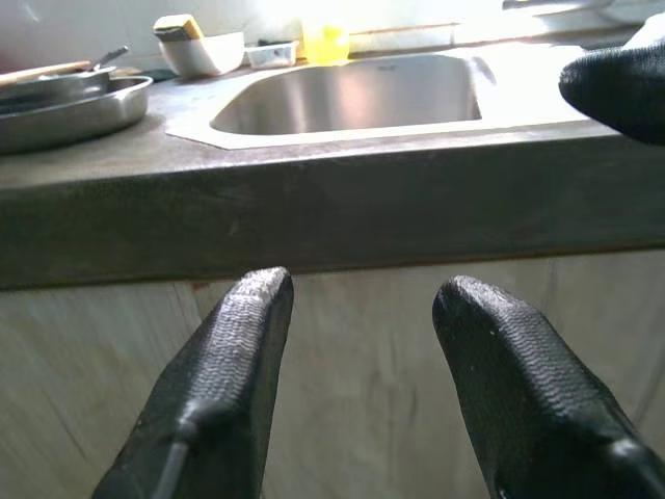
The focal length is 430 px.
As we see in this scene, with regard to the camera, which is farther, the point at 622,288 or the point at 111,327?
the point at 111,327

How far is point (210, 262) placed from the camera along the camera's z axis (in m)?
0.292

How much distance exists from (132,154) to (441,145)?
21.7cm

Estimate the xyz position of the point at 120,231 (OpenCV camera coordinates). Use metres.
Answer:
(-0.141, -0.012, 0.279)

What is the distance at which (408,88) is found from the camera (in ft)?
2.272

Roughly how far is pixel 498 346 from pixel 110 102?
0.386 meters

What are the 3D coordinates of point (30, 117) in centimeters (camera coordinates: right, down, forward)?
(-23.0, -10.0, 32.1)

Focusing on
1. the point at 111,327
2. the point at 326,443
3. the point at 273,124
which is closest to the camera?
the point at 111,327

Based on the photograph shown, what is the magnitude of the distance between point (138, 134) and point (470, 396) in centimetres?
36.0

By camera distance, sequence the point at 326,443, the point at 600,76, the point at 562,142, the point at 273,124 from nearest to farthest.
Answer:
the point at 600,76
the point at 562,142
the point at 326,443
the point at 273,124

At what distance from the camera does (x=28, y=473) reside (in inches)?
18.92

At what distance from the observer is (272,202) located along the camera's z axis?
0.263 m

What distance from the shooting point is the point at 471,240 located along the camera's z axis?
0.271 metres

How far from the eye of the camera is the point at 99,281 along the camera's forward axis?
0.305 metres

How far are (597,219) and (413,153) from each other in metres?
0.125

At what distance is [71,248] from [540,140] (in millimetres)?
305

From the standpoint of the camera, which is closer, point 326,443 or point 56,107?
point 56,107

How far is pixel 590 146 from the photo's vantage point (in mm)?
235

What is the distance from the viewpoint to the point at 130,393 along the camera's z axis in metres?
0.395

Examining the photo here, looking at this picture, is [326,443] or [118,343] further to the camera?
[326,443]

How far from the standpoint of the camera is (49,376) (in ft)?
1.270

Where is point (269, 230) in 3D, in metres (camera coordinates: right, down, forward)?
(-0.042, -0.012, 0.274)

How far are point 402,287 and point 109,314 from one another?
0.768 ft
